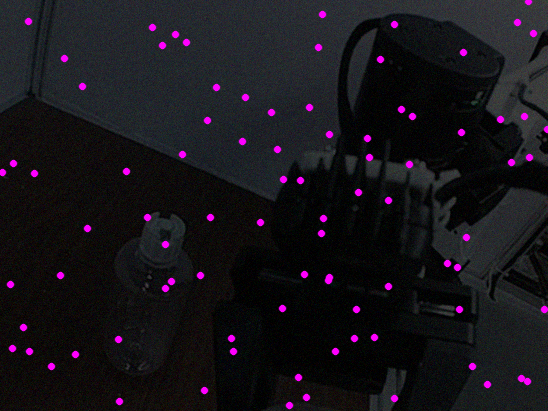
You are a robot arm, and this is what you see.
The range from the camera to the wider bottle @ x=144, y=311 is 32.4 cm.
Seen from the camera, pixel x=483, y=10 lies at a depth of 54.2 cm.
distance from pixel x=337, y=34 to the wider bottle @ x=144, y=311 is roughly 50.0 cm
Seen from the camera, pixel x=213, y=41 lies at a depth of 65.1 cm.
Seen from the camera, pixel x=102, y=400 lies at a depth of 34.9 cm.
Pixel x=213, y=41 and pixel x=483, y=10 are 43.5 cm apart.
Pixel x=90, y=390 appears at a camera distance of 35.2 cm.
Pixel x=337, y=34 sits 61.1 cm from the camera.
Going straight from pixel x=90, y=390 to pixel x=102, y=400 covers 1.5 cm.
